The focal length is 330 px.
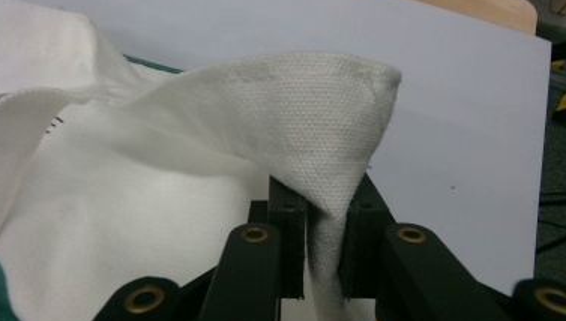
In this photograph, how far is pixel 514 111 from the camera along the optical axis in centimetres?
24.4

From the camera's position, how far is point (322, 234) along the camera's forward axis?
0.281 feet

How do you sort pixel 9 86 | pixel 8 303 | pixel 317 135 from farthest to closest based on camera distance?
1. pixel 9 86
2. pixel 8 303
3. pixel 317 135

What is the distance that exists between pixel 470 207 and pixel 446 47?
0.14 meters

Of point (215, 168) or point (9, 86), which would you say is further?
point (9, 86)

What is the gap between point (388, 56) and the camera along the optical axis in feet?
0.87

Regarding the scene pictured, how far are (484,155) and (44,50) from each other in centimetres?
32.9

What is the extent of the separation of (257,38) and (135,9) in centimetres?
11.1

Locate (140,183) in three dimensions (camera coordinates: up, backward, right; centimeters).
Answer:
(-1.5, -20.6, -9.0)

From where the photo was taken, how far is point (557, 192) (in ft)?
2.94

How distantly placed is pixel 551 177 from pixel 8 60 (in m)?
1.19

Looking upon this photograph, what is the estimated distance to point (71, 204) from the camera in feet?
0.65

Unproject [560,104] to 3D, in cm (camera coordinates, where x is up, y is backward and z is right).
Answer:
(17.8, -101.9, 87.8)

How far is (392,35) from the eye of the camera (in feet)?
0.90

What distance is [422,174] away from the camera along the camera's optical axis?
22.0cm

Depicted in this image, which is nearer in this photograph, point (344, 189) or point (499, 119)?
point (344, 189)

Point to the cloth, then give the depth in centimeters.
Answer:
(320, 155), 8.3 centimeters

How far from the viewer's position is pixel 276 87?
0.08 m
